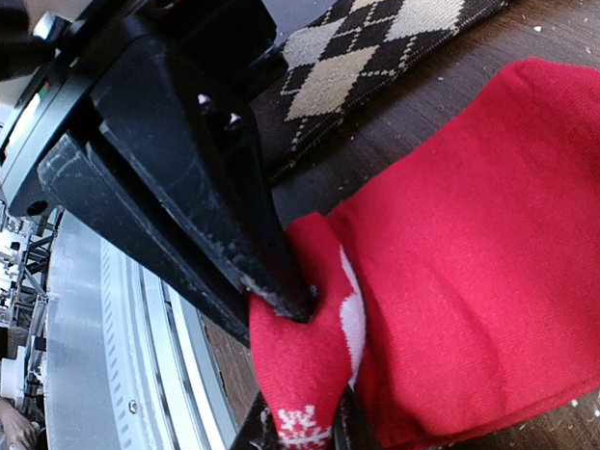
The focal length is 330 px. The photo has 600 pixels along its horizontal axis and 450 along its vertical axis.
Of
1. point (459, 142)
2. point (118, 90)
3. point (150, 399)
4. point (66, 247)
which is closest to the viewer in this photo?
point (118, 90)

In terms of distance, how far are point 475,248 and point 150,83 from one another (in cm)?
8.6

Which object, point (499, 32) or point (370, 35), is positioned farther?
point (370, 35)

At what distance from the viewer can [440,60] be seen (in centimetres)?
11.1

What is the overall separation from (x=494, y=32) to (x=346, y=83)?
66 mm

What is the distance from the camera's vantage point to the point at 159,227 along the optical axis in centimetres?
7.3

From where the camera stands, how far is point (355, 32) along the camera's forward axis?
13.6cm

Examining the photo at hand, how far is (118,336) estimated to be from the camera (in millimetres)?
223

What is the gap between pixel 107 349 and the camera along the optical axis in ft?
0.770

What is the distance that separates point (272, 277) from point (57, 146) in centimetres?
6.4

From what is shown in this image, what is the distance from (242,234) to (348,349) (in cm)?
3.9

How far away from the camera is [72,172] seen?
0.218 feet

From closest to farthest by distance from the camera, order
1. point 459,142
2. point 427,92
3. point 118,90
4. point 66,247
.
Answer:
point 118,90, point 459,142, point 427,92, point 66,247

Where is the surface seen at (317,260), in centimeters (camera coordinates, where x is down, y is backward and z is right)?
(1.0, -9.5, 0.5)

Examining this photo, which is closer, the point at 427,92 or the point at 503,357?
the point at 503,357

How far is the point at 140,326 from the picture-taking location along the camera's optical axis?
0.203 m

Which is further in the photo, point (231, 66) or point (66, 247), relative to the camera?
point (66, 247)

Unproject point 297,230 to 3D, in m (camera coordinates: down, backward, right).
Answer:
(0.002, -0.105, -0.001)

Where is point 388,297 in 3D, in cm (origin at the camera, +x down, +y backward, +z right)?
(2.0, -8.7, 2.4)

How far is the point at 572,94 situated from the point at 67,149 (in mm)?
129

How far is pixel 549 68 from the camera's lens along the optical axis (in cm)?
6.9

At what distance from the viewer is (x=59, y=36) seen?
6.4cm
